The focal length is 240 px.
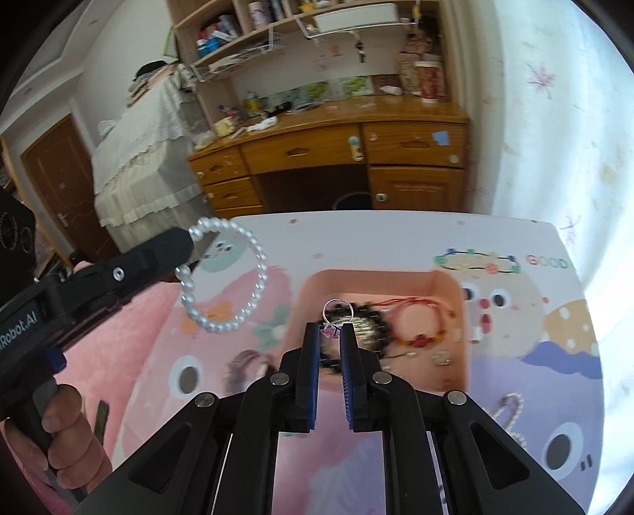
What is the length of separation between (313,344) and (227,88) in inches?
61.24

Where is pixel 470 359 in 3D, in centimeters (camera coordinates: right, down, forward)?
(15.6, 9.5, 22.0)

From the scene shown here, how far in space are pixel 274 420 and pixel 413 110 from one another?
866 millimetres

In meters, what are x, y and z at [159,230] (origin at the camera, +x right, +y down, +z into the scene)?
(-1.095, -0.272, 1.285)

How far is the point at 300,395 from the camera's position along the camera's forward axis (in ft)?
0.229

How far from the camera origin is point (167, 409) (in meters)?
0.251

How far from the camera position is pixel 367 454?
0.608 ft

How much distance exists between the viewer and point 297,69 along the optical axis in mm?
950

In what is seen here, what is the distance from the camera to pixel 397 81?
2.884ft

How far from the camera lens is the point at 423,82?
63.4 centimetres

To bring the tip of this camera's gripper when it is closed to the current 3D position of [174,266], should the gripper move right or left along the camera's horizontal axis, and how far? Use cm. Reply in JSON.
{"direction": "left", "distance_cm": 7.4}

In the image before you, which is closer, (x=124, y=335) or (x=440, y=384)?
(x=440, y=384)

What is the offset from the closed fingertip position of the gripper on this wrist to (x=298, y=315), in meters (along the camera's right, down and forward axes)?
(-0.032, 0.011, 0.131)

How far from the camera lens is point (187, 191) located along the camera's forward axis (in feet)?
3.577

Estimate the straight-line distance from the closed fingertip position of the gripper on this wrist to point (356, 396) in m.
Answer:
0.061

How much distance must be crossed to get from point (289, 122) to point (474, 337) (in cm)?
91.9

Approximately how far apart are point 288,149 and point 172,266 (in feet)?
2.792

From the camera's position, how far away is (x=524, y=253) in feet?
0.928

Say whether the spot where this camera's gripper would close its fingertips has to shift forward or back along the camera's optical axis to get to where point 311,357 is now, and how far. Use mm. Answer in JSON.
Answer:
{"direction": "back", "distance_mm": 42}

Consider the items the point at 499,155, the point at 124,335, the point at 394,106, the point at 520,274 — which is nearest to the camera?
the point at 520,274

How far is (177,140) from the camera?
95.0cm

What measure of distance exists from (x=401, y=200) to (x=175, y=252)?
86.3 cm

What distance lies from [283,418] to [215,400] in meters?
0.022

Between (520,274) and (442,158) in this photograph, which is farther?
(442,158)

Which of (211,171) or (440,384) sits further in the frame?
(211,171)

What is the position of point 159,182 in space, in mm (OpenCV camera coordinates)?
(-873, -467, 979)

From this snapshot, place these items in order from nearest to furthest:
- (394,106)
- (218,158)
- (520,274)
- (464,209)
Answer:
(520,274), (394,106), (464,209), (218,158)
